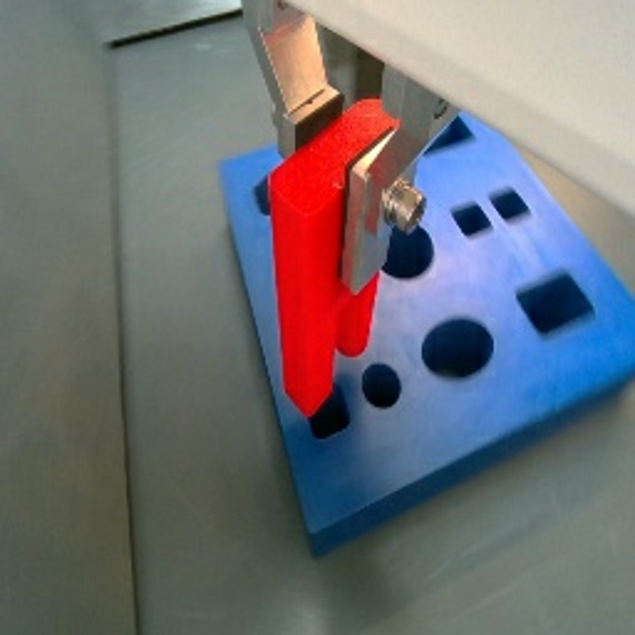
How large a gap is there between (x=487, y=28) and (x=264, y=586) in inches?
9.00

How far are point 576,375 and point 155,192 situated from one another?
0.362 meters

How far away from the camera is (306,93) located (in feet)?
0.420

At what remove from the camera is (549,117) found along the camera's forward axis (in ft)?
0.198

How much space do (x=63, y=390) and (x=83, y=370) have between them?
0.064 feet

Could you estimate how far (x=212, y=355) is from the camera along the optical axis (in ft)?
0.966

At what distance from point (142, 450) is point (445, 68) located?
0.849ft

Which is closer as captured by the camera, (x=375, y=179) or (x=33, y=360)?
(x=375, y=179)

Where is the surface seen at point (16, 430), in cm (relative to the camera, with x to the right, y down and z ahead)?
(-16.1, 4.5, 21.1)

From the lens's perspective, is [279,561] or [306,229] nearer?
[306,229]

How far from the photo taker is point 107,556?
0.716ft

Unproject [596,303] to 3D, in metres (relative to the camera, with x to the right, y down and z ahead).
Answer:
(0.181, -0.008, 0.243)

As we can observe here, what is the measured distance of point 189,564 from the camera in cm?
23.1

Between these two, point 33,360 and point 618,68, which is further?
point 33,360

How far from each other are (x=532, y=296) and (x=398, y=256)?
0.311ft

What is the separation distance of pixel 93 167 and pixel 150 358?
6.84 inches

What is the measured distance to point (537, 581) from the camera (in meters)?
0.221

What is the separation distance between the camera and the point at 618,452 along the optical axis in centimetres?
25.2

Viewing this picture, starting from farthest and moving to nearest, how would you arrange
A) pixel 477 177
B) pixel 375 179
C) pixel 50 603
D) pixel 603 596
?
pixel 477 177 > pixel 603 596 > pixel 50 603 > pixel 375 179

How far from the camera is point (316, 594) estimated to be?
0.222 metres

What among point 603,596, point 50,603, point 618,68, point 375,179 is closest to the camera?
point 618,68

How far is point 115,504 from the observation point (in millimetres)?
235

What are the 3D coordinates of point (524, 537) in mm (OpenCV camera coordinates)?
(129, 98, 232)
